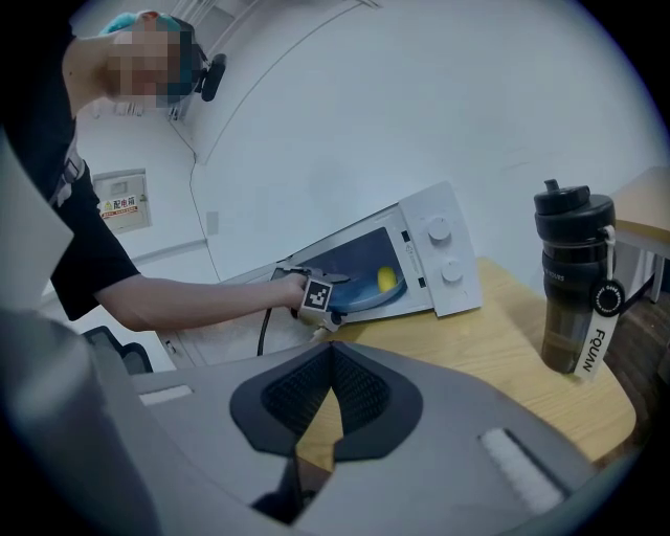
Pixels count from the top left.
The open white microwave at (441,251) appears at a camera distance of 239 millimeters.
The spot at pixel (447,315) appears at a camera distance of 270 millimeters.
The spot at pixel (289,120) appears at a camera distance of 597 millimeters.
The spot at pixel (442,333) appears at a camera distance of 237 millimeters.
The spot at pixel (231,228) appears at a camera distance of 1025 millimeters.
